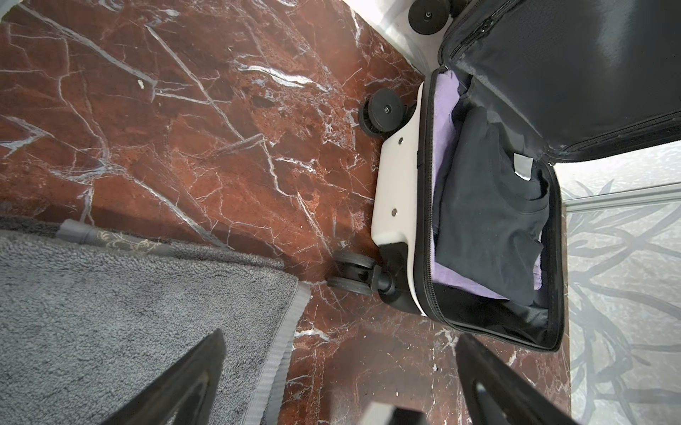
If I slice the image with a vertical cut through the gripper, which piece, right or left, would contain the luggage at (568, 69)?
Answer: right
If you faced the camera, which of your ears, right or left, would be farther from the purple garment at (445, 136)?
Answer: right
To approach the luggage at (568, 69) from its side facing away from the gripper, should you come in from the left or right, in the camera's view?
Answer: right
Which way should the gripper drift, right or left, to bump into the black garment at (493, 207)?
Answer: right
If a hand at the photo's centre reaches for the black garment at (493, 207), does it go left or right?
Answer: right
